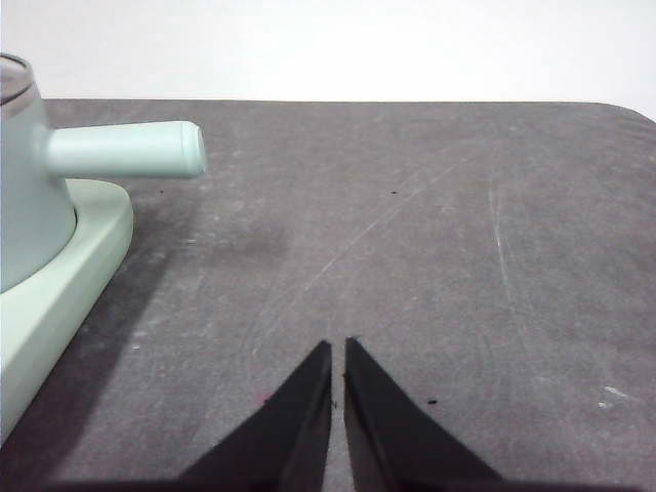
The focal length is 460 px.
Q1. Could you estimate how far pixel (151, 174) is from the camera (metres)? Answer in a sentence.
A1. Pixel (151, 174) has a depth from the camera of 0.252 metres.

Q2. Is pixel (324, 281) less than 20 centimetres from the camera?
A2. no

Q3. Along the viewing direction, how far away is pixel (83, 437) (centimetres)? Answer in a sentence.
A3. Relative to the camera, pixel (83, 437) sits at a depth of 22.9 centimetres.

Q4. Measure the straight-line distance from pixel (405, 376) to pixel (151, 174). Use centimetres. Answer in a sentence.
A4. The real-world distance between pixel (405, 376) and pixel (151, 174) is approximately 18.0 centimetres.

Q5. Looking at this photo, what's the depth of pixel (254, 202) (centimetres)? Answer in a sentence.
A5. In camera coordinates, pixel (254, 202) has a depth of 43.0 centimetres.

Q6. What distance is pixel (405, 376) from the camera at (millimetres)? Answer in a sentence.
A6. From the lens, pixel (405, 376) is about 263 millimetres away.

